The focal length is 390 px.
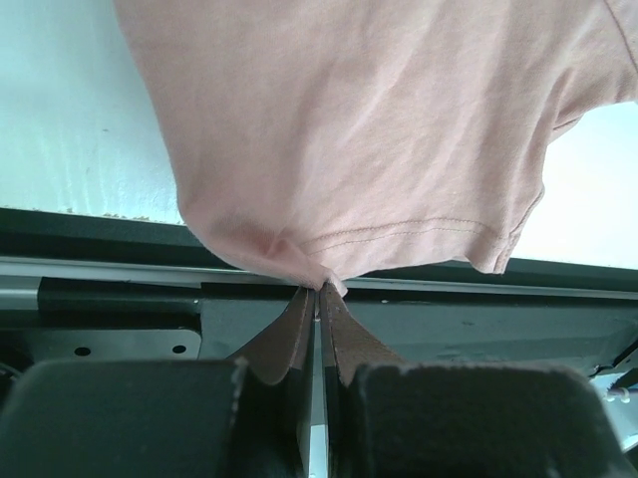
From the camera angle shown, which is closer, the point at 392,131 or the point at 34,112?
the point at 34,112

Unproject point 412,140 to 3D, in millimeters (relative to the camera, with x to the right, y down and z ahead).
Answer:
(39, -42, 152)

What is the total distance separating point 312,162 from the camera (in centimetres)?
14.4

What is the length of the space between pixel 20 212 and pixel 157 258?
0.167 feet

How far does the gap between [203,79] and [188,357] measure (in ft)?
0.431

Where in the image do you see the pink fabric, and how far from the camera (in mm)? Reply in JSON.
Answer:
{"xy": [349, 129], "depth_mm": 141}

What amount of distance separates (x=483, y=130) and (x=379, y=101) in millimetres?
51

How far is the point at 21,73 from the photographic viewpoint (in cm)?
10.9

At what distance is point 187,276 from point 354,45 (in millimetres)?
118

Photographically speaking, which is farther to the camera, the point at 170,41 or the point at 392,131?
the point at 392,131

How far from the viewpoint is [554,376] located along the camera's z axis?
3.2 cm

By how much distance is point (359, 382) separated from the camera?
32mm

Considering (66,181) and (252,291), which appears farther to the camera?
(252,291)

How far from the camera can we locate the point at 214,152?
133mm

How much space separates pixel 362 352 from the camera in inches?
3.19

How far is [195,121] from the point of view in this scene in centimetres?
12.5

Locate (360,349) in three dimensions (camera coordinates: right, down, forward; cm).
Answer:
(1.0, 2.1, 8.3)

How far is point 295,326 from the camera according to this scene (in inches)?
3.87
